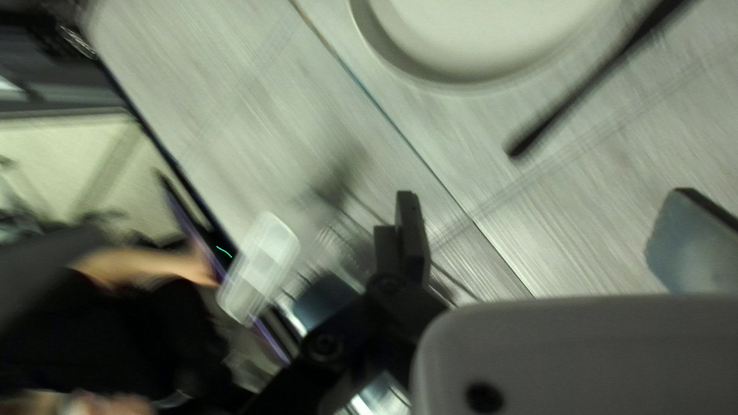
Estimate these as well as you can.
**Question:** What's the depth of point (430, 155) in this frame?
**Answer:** about 17 in

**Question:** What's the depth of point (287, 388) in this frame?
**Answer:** about 4 in

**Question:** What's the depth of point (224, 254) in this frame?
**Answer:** about 24 in

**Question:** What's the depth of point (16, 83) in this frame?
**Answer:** about 36 in

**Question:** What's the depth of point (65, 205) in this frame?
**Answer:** about 99 in

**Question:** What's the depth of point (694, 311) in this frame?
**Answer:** about 3 in

